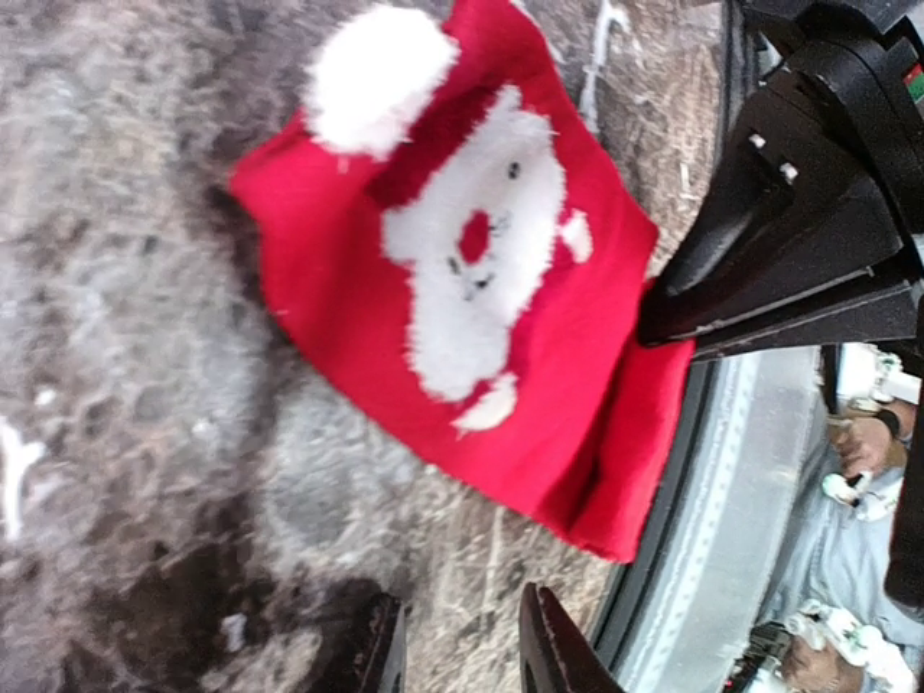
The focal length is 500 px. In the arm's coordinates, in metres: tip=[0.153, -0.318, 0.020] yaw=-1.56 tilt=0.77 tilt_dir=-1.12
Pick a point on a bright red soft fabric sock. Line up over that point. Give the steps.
Bright red soft fabric sock: pixel (456, 238)
Where the gripper would land: (419, 580)
Offset right in the image ≈ 0.006 m
Offset up in the image ≈ 0.071 m
Image right, in the arm's axes = (cos(yaw), sin(yaw)) = (cos(-1.56), sin(-1.56)) = (0.011, -1.000)
Image up, in the arm's axes = (-sin(yaw), cos(yaw)) = (1.000, 0.011)
Move = offset right * image right + offset up * image up = 0.006 * (0.011, -1.000) + 0.071 * (1.000, 0.011) = (0.071, -0.005) m
Goal = tip + move = (0.153, -0.318) + (0.071, -0.005) = (0.224, -0.323) m
Length of the move = sqrt(0.071^2 + (-0.005)^2) = 0.071 m
Lined up to begin with (within 0.02 m)? 0.071 >= 0.02, so no
